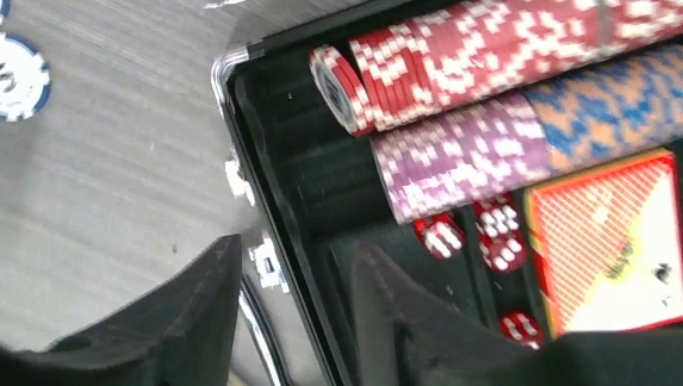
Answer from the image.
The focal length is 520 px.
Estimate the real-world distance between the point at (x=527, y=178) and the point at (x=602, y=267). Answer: It's about 7.3 cm.
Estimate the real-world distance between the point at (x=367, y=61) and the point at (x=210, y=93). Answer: It's about 8.5 cm.
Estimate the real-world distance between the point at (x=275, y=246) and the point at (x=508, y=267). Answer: It's about 11.3 cm.
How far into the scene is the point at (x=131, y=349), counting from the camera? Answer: Maybe 6.7 cm.
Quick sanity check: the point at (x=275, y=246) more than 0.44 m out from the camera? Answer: no
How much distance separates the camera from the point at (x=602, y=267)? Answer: Somewhere near 25.8 cm.
